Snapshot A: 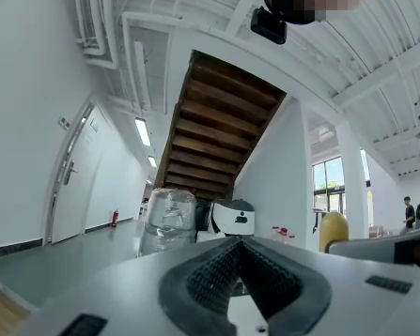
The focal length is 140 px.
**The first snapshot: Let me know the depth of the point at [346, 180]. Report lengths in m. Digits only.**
1.32

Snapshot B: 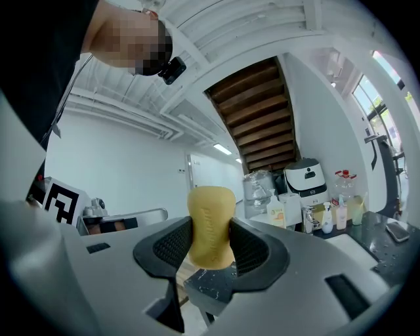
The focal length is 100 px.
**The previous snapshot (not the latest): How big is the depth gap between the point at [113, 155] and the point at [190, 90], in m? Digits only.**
1.22

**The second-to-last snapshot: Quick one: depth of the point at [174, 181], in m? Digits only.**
2.54

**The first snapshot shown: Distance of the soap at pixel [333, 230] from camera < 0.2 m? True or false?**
true

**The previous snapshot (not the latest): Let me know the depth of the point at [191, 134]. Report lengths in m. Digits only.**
2.11

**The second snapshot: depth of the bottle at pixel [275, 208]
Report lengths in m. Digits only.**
0.45

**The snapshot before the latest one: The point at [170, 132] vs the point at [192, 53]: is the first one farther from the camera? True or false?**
true

